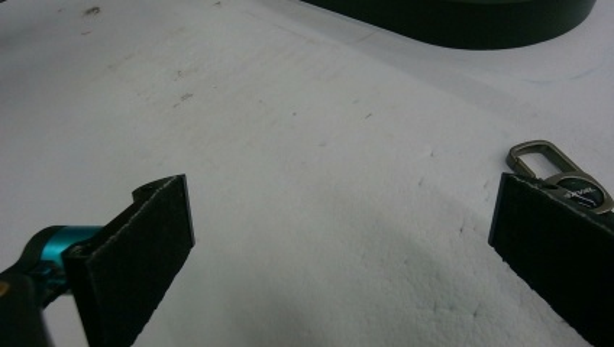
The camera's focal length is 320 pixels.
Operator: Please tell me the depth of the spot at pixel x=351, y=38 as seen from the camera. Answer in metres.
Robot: 0.233 metres
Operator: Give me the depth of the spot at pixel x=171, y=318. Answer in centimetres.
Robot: 12.5 centimetres
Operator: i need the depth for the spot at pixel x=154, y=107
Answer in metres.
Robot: 0.215 metres
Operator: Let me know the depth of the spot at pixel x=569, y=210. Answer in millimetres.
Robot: 65 millimetres
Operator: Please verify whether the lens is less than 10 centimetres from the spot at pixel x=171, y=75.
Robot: no
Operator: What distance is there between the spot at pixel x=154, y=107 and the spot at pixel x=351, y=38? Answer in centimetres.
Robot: 14.9 centimetres
